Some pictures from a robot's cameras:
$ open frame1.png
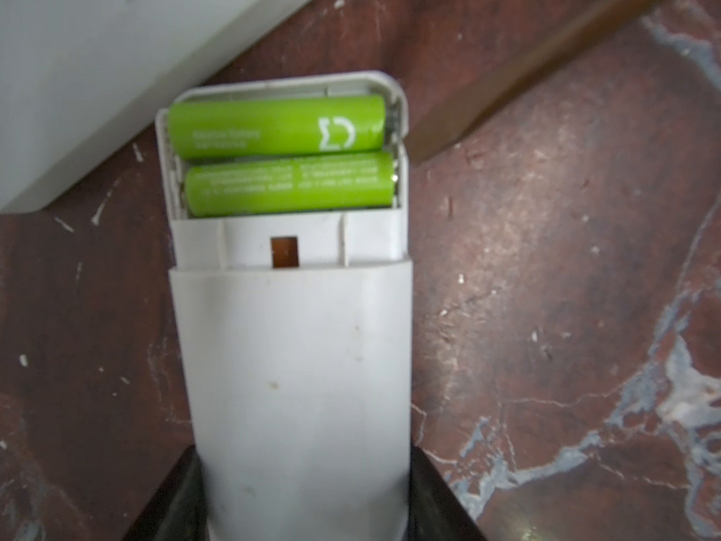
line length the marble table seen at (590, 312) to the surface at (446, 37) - 7.0 centimetres
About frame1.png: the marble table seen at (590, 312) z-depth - 9.4 centimetres
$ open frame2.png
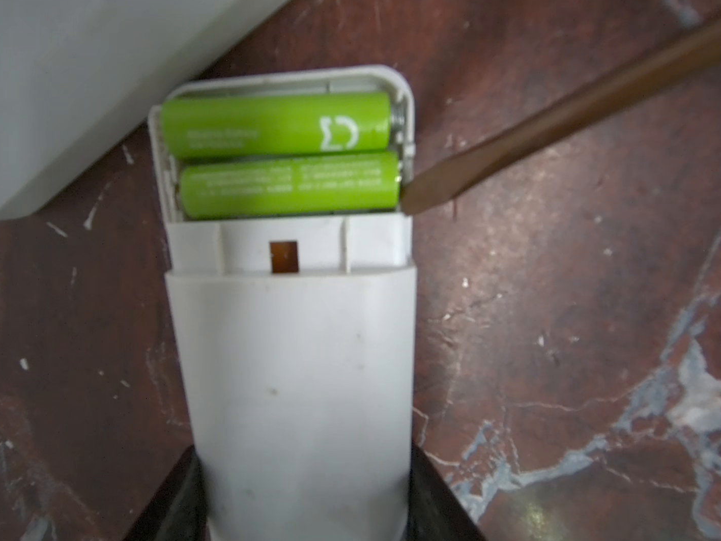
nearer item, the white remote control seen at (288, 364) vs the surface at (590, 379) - the white remote control seen at (288, 364)
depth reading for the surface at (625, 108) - 7.9 centimetres
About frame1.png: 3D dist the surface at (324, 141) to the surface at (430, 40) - 3.4 centimetres
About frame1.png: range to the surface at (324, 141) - 6.8 centimetres
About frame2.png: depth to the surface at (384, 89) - 7.1 centimetres
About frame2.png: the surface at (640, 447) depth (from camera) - 10.0 centimetres
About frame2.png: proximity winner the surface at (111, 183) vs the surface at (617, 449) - the surface at (111, 183)
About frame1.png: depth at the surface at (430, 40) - 7.9 centimetres
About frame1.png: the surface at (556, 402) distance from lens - 9.9 centimetres
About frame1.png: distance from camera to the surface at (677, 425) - 10.2 centimetres
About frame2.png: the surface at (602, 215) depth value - 8.4 centimetres
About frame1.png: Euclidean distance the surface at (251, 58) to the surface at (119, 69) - 2.8 centimetres
